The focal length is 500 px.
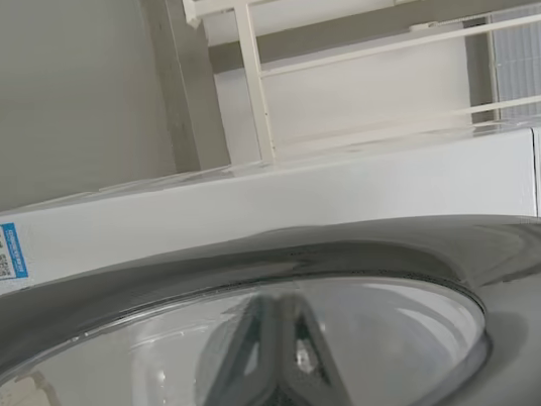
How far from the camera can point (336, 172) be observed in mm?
465

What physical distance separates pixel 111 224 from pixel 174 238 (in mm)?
75

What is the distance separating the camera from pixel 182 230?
518 millimetres

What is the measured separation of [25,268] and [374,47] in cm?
79.8

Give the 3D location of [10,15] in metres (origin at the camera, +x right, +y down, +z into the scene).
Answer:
(-0.388, -0.279, 0.750)

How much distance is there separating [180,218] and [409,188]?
234mm

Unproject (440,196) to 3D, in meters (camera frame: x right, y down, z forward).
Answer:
(0.156, -0.005, 0.447)

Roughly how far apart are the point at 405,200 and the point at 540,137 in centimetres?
12.7

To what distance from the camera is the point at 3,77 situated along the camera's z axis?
0.722m

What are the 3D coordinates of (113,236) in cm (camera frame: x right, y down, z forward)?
(-17.1, 3.8, 54.2)

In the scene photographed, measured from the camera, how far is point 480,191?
0.437 metres

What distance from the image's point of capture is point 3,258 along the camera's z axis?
0.590 m

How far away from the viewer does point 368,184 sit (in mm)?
461

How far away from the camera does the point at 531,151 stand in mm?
421

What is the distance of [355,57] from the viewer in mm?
1064

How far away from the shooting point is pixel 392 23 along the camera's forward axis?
102.9 centimetres
